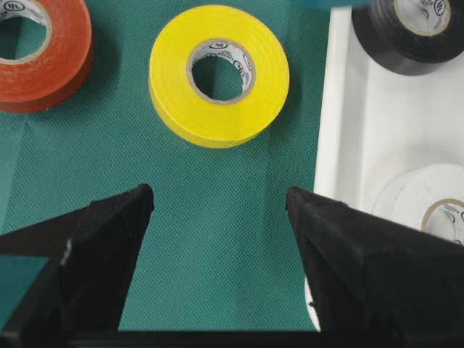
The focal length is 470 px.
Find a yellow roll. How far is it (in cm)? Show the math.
Location: (222, 32)
Edge pixels: (149, 76), (288, 76)
Size in the image = 288 - 149 = 139 px
Real size ≈ 7.4 cm
Depth = focal length * real size / size in the image = 470 * 7.4 / 139 = 25.0 cm
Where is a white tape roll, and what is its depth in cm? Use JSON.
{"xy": [423, 199], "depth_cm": 25.1}
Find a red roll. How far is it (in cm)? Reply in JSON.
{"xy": [38, 81], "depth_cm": 22.5}
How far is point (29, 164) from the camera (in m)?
0.237
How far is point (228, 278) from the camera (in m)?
0.247
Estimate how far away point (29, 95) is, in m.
0.224
